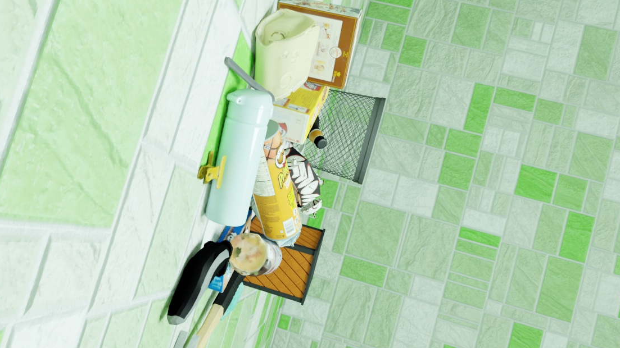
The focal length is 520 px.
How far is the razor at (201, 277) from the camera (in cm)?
77.6
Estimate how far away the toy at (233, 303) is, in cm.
113.9
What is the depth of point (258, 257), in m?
0.940
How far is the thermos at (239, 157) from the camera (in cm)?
78.6
